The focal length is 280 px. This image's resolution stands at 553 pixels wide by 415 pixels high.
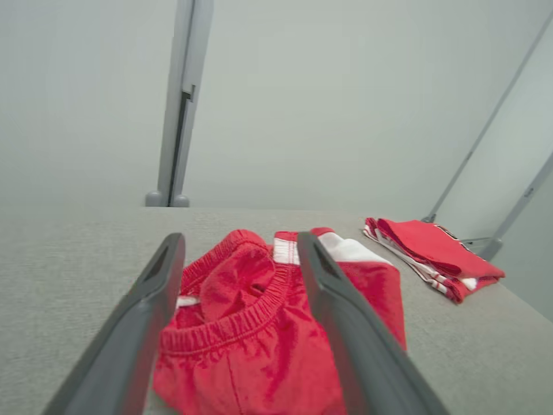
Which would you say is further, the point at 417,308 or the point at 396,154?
the point at 396,154

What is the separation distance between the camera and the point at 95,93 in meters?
0.528

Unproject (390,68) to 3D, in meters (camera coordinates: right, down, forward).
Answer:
(0.306, -0.375, 0.804)

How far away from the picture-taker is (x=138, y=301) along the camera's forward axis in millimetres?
68

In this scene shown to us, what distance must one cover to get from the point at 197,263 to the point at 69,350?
109 millimetres

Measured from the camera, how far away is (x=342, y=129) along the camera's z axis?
2.754ft

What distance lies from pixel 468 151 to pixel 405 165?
12.43 inches

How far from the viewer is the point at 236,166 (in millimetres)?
746

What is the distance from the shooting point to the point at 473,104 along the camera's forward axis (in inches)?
39.89

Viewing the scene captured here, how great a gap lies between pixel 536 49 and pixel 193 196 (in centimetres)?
118.8

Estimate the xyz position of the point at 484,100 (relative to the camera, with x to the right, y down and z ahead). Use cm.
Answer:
(70.5, -36.4, 102.9)

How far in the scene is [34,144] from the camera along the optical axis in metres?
0.518

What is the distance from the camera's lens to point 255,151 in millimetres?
748

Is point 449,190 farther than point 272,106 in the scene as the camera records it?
Yes

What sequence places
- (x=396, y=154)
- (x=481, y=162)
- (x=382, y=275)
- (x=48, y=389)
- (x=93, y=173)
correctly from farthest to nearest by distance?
(x=481, y=162) → (x=396, y=154) → (x=93, y=173) → (x=382, y=275) → (x=48, y=389)

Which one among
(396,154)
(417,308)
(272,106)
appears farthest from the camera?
(396,154)

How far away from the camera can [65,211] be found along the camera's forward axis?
1.048 ft

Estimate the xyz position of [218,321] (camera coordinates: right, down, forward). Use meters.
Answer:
(-0.038, 0.075, 0.178)

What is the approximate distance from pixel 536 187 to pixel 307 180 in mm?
788

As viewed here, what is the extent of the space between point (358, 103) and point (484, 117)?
1.904ft

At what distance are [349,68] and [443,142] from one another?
517mm

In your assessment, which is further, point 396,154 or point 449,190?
point 449,190

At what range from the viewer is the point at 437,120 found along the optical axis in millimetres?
981
